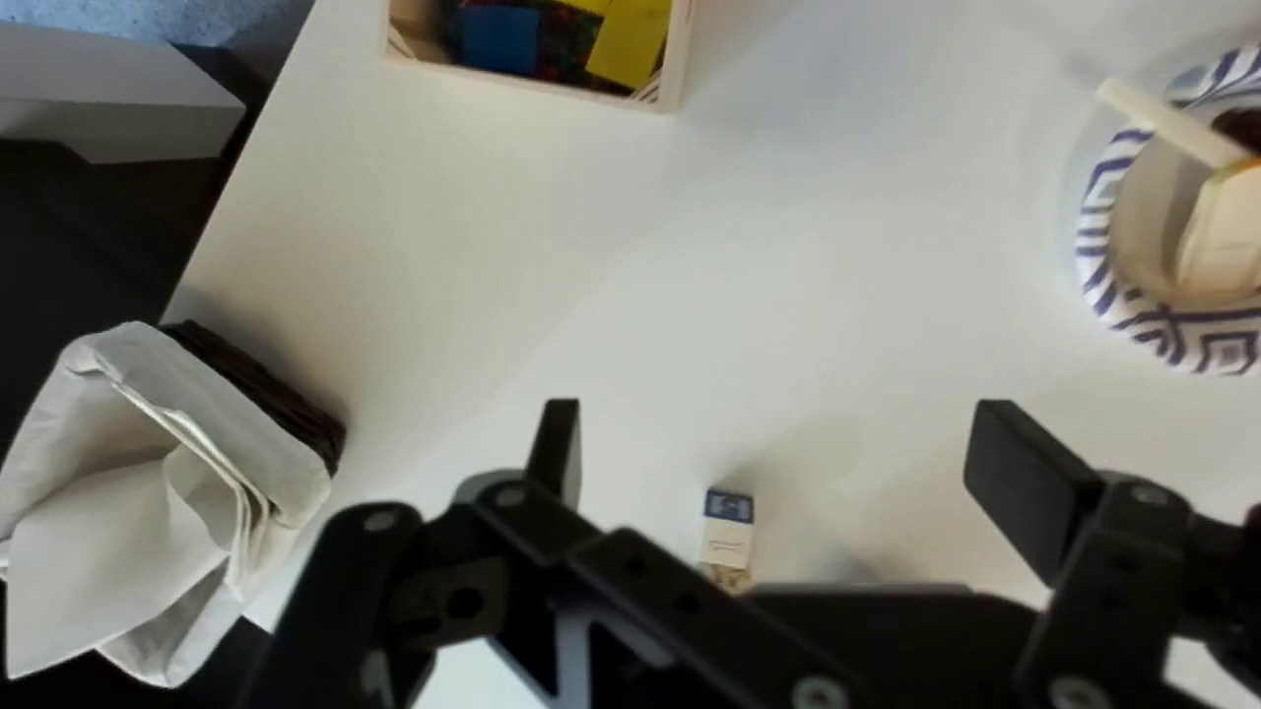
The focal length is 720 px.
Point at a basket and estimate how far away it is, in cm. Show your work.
Pixel: (262, 386)
Edge pixels: (186, 321), (341, 453)
Apparent size = √((341 − 186)² + (453 − 321)²) = 204 px
Physical size ≈ 11.8 cm
Depth = focal length × physical size ÷ apparent size = 720 × 11.8 ÷ 204 = 41.6 cm
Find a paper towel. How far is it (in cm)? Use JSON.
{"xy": [107, 560], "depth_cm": 40.7}
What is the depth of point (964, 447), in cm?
40.8
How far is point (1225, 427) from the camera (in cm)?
38.8
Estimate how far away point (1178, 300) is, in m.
0.368
